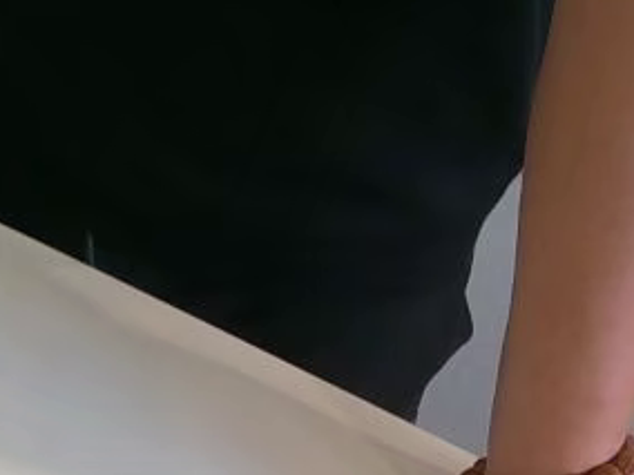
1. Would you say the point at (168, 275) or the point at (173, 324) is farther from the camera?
The point at (168, 275).
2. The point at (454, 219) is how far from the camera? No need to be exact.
48 centimetres.
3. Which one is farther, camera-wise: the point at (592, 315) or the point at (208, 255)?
The point at (208, 255).
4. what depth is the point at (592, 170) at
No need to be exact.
28 centimetres.
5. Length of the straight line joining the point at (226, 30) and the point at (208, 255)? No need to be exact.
14 centimetres.
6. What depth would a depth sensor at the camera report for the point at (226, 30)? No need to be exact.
41 centimetres.
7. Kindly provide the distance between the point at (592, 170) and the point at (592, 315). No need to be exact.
5 centimetres.
